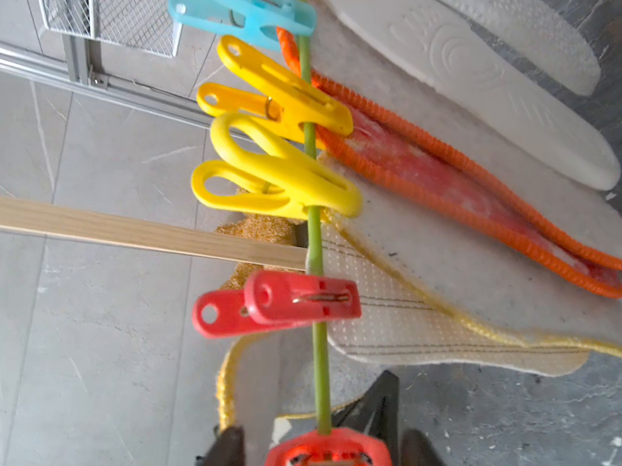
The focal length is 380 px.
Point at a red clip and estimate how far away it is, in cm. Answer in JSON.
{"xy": [280, 299], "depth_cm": 10.0}
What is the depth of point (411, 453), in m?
0.085
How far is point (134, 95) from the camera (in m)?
0.739
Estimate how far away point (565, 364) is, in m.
0.202
